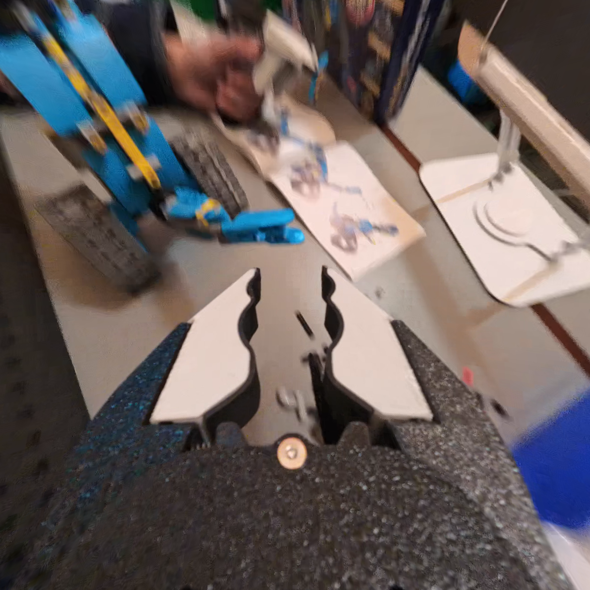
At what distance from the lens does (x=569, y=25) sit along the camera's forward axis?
0.19 meters

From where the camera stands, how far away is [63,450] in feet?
0.60

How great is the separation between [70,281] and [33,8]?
0.653 feet

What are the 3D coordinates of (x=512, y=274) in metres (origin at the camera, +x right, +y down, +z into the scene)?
(0.263, -0.025, 0.299)

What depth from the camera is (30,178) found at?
0.29 meters

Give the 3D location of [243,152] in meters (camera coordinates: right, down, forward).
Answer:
(-0.071, -0.196, 0.341)

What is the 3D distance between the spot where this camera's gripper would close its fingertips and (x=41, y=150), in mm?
388

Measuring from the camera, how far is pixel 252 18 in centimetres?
24.2

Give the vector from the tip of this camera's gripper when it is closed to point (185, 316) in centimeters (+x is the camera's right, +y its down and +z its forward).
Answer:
(-10.8, 3.7, 9.4)

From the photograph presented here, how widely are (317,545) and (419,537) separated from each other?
0.02 m

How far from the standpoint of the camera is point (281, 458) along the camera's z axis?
0.05 metres

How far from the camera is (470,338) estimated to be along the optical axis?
0.27m

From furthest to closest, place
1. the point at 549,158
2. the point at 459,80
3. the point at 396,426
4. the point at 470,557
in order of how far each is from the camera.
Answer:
1. the point at 459,80
2. the point at 549,158
3. the point at 396,426
4. the point at 470,557

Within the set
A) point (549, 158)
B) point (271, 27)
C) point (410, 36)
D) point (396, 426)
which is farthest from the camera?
point (410, 36)

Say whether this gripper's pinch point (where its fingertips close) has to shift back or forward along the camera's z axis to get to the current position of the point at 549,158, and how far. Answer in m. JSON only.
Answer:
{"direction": "forward", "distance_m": 0.051}

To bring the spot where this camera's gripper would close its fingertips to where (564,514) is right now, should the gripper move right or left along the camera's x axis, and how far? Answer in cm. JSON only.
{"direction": "right", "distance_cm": 15.2}

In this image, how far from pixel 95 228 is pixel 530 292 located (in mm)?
451

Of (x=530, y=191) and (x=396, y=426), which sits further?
(x=530, y=191)

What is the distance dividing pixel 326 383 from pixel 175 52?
42.2 cm

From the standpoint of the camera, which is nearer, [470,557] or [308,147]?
[470,557]

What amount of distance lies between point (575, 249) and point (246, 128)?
428 mm

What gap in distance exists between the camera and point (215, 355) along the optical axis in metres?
0.08

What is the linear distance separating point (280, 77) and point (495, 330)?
14.81 inches

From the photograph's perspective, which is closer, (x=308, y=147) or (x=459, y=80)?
(x=308, y=147)

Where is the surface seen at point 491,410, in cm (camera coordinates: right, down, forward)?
(19.1, 11.3, 24.1)

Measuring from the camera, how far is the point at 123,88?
0.550 ft

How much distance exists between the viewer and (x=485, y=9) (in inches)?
9.28
